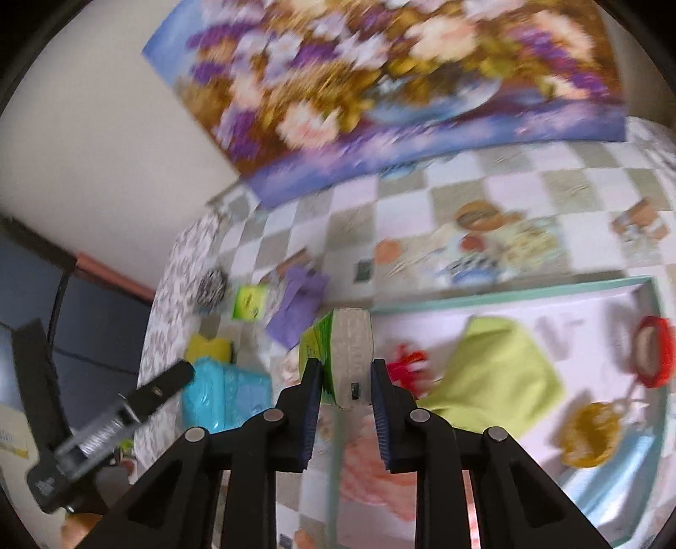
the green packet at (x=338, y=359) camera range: 114 millimetres
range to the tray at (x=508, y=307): 181 millimetres
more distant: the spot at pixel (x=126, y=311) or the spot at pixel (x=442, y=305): the spot at pixel (x=126, y=311)
